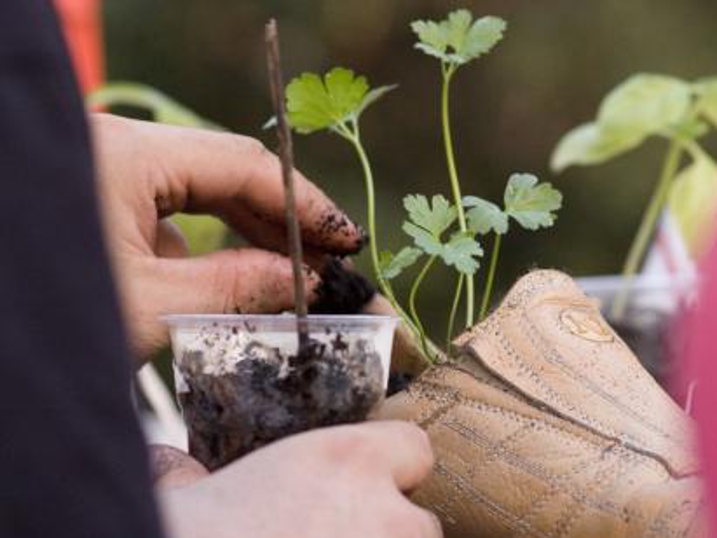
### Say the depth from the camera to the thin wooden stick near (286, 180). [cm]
94.7 cm

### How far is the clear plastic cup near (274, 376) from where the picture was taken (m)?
0.963 m

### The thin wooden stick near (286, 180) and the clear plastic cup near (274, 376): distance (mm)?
68 mm

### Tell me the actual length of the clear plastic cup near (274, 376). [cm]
7.3 cm

